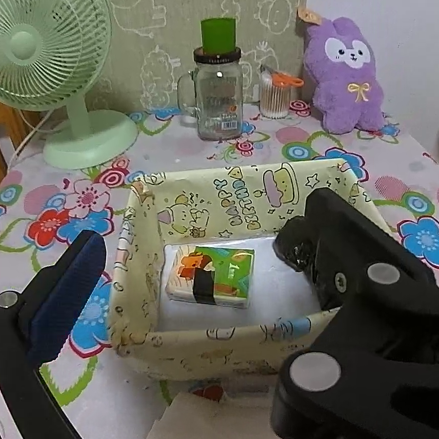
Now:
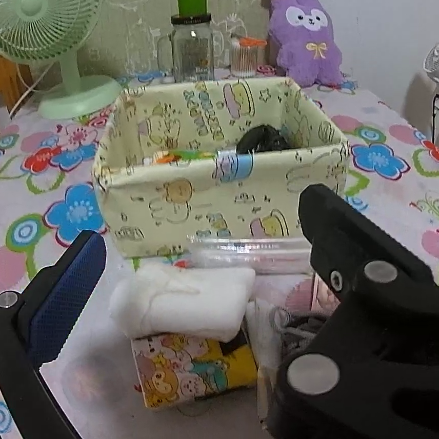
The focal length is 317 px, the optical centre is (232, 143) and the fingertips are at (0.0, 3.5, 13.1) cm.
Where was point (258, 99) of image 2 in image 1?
[304, 186]
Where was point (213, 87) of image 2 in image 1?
[251, 173]
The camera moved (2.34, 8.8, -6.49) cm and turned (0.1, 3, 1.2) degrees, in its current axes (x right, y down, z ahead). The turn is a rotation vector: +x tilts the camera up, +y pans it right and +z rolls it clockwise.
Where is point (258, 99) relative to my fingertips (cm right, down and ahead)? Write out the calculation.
In image 1: (304, 186)
Lens distortion: small
Corrected for the turn = (304, 186) rotated by (-0.1, -3, -1.2) degrees = (288, 185)
Disparity in y = 185 - 99 = 86 px
Pixels from centre = 185 - 143 = 42 px
Depth = (focal length * move down - pixels from centre * move ahead) / disparity = (317 * 8.8 - 42 * (-6.49)) / 86 = (2789.6 - (-272.58)) / 86 = 3062.18 / 86 = 35.6 cm
Right of the camera = (x - centre x) * depth / focal length = (258 - 232) * 35.6 / 317 = 2.9 cm
Down from the camera = (y - centre y) * depth / focal length = (99 - 143) * 35.6 / 317 = -4.9 cm
Offset = (right, down, depth) - fingertips = (2.9, -4.9, 35.6) - (0.0, 3.5, 13.1) = (2.9, -8.4, 22.5) cm
If I closed now, would that point be between the fingertips? no
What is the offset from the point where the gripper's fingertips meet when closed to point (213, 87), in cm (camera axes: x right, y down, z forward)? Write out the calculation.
In image 1: (251, 173)
Lens distortion: small
Corrected for the turn = (251, 173) rotated by (-0.1, -3, -1.2) degrees = (235, 173)
Disparity in y = 173 - 87 = 86 px
Pixels from centre = 173 - 143 = 30 px
Depth = (focal length * move down - pixels from centre * move ahead) / disparity = (317 * 8.8 - 30 * (-6.49)) / 86 = (2789.6 - (-194.7)) / 86 = 2984.3 / 86 = 34.7 cm
Right of the camera = (x - centre x) * depth / focal length = (213 - 232) * 34.7 / 317 = -2.1 cm
Down from the camera = (y - centre y) * depth / focal length = (87 - 143) * 34.7 / 317 = -6.1 cm
Offset = (right, down, depth) - fingertips = (-2.1, -6.1, 34.7) - (0.0, 3.5, 13.1) = (-2.1, -9.6, 21.6) cm
If I closed now, would that point be between the fingertips? no
